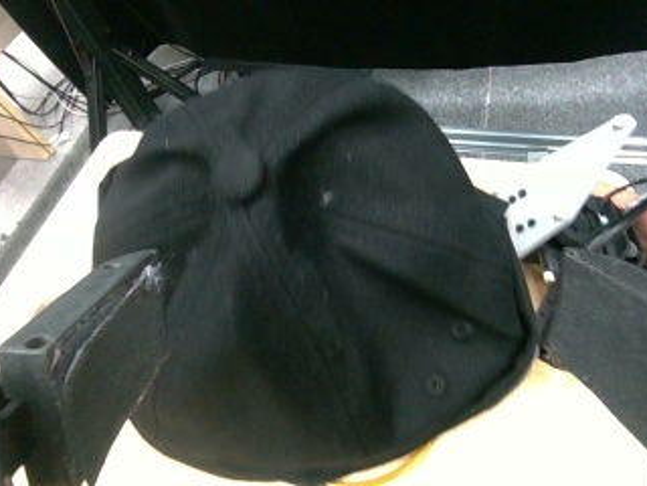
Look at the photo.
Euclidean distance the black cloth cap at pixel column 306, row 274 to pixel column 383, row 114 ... 0.063 meters
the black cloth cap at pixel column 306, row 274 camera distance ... 0.131 meters
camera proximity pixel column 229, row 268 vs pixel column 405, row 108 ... pixel column 229, row 268
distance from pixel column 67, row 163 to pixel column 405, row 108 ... 1.619 meters
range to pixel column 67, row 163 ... 1.477 meters
